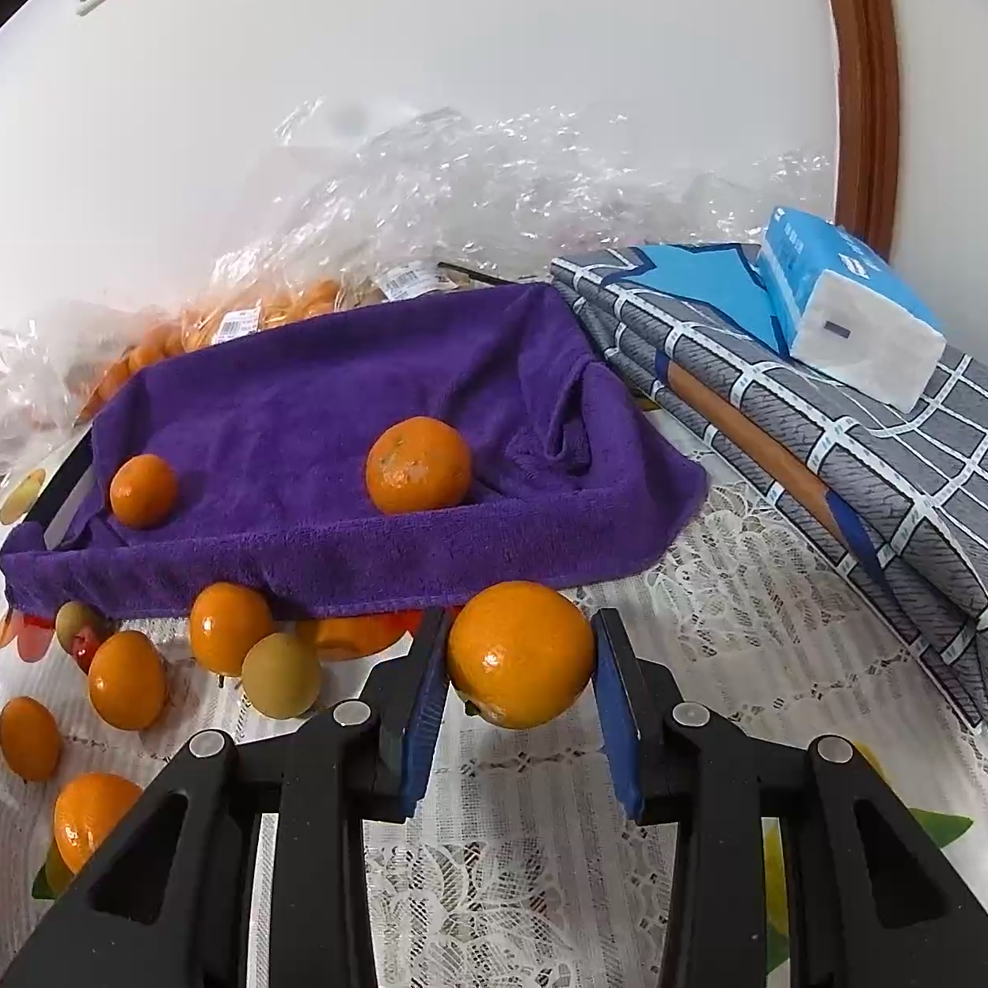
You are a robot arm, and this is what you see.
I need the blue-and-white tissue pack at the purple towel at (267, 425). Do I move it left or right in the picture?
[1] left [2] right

[1] left

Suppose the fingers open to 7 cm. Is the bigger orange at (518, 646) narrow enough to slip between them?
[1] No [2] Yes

[2] Yes

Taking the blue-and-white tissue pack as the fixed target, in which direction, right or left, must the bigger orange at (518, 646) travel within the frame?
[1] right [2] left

[1] right

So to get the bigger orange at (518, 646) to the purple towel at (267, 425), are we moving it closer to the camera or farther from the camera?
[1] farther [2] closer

[1] farther

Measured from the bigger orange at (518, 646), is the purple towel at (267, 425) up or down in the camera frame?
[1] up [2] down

[1] up

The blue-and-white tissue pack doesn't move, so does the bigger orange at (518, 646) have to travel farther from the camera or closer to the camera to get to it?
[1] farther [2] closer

[1] farther

